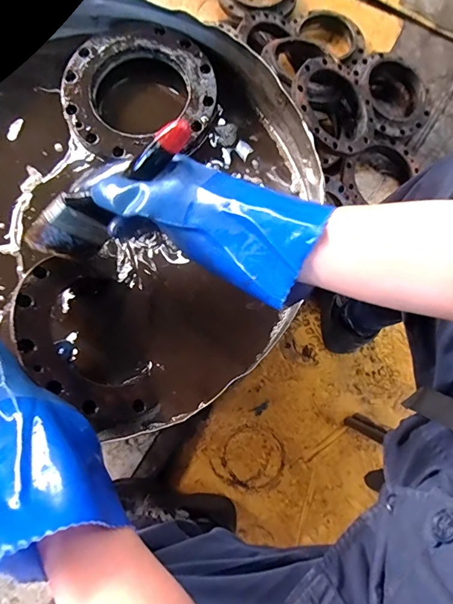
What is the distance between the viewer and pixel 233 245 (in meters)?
0.341

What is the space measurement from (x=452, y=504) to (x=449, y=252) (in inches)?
6.39

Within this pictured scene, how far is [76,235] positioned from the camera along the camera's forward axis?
41.5cm

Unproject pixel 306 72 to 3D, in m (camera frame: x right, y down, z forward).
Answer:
(0.156, -0.448, 0.777)

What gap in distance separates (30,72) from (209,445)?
687mm

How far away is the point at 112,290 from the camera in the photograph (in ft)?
1.612

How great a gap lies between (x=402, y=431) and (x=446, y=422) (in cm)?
5.4

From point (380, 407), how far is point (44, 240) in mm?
690

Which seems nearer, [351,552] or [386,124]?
[351,552]

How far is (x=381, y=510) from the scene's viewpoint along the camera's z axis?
0.389 metres

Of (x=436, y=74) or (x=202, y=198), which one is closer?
(x=202, y=198)

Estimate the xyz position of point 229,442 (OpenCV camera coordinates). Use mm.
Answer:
(6, 273, 774)

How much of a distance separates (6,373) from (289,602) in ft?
1.013

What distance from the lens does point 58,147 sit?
0.539m

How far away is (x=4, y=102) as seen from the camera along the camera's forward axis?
544 mm

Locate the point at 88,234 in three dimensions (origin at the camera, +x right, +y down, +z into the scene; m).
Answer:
(-0.145, -0.071, 0.418)

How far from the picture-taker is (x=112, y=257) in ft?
1.630

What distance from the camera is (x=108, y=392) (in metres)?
0.419

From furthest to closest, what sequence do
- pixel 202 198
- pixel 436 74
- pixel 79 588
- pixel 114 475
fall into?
1. pixel 436 74
2. pixel 114 475
3. pixel 202 198
4. pixel 79 588

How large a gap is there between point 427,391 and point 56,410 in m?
0.376

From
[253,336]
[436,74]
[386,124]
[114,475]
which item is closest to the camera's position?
[253,336]

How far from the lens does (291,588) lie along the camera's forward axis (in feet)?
1.162

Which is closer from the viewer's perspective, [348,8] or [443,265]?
[443,265]
